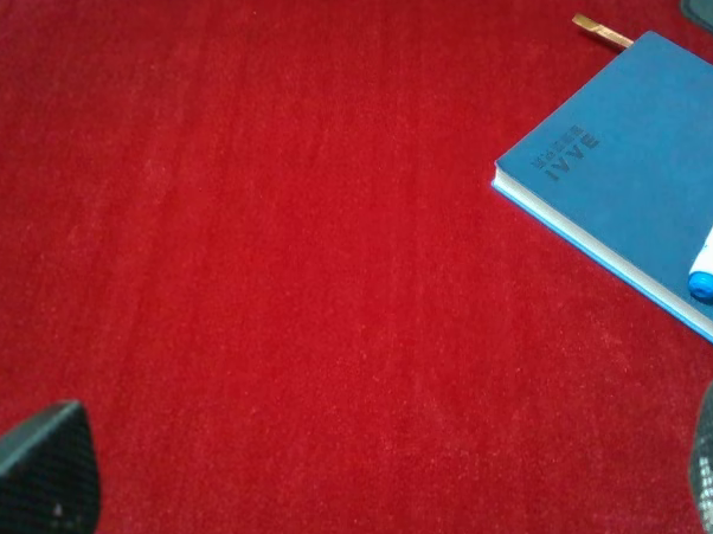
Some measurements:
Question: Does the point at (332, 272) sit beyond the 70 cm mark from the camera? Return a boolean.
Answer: False

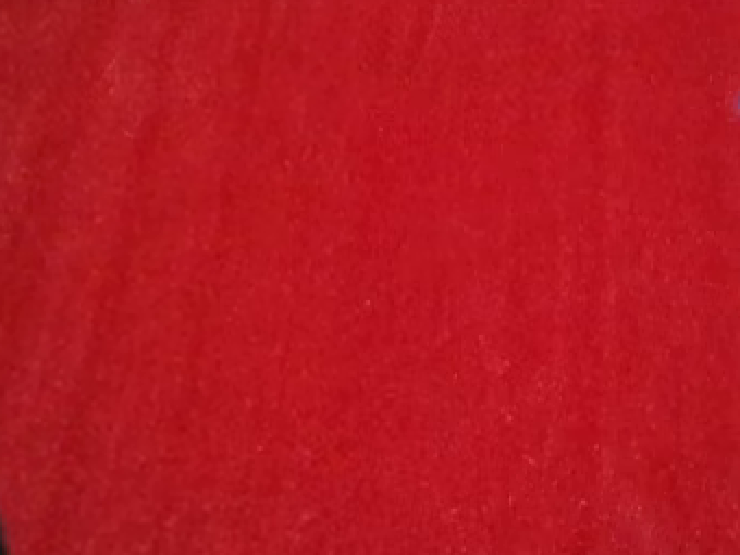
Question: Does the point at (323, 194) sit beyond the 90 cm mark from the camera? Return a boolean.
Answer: False

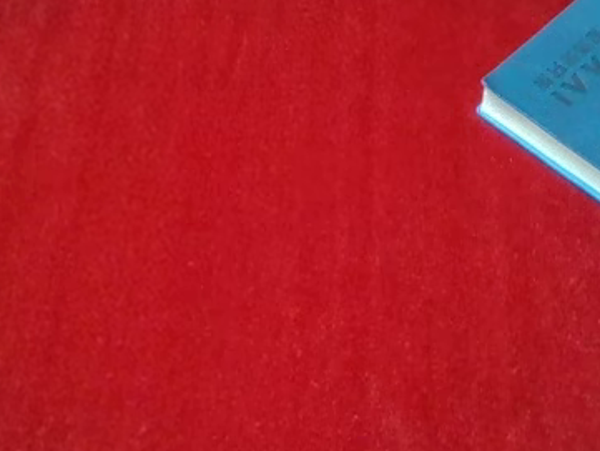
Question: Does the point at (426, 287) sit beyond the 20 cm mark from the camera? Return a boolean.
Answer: True

